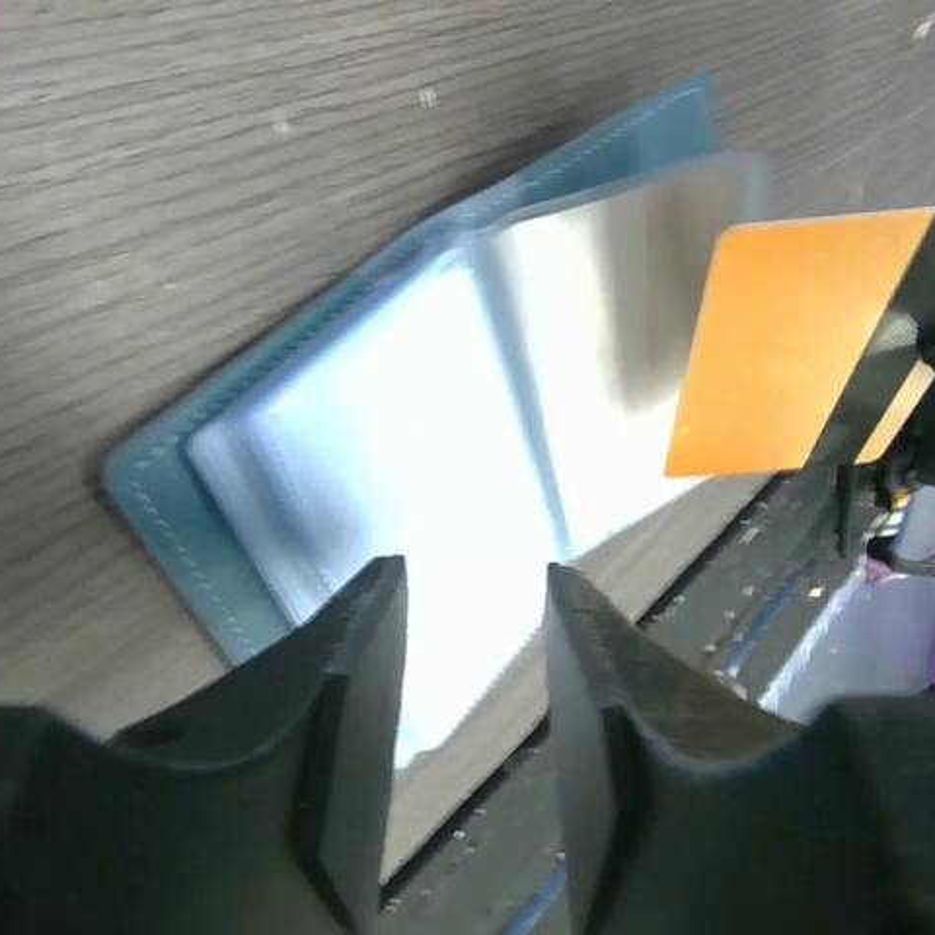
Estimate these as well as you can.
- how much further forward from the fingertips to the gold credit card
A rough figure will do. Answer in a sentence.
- Counting only the direction the gripper points, the gold credit card is ahead of the jaw tips by 39mm.
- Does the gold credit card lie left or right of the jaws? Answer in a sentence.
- With the gripper as reference, the gold credit card sits to the right.
